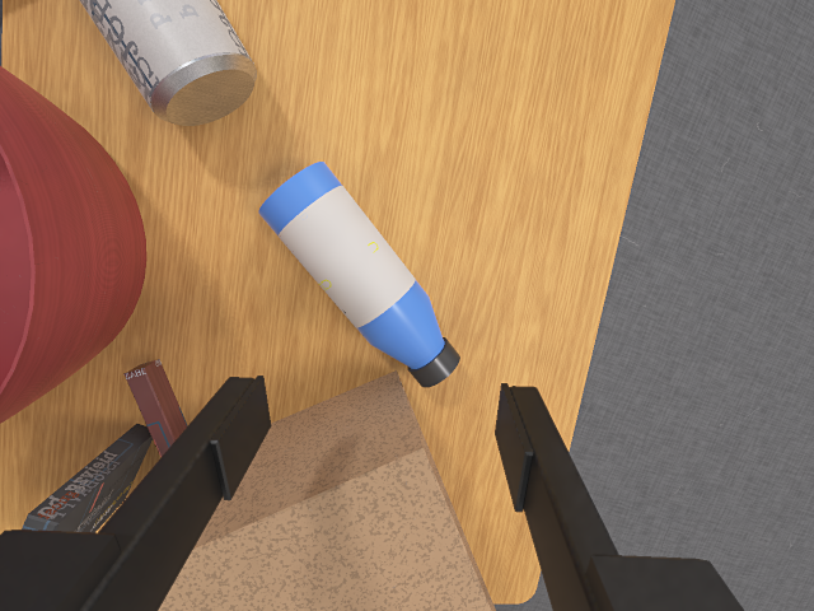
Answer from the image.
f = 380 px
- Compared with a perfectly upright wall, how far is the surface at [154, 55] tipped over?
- about 72 deg
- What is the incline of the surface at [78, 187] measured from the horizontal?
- about 85 deg
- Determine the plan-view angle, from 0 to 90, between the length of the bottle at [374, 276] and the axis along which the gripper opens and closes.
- about 51 deg
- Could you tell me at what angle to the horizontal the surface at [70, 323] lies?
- about 86 deg
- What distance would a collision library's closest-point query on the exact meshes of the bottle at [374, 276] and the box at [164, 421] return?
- about 0.104 meters
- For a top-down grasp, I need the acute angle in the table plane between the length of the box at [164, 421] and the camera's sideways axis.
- about 75 deg
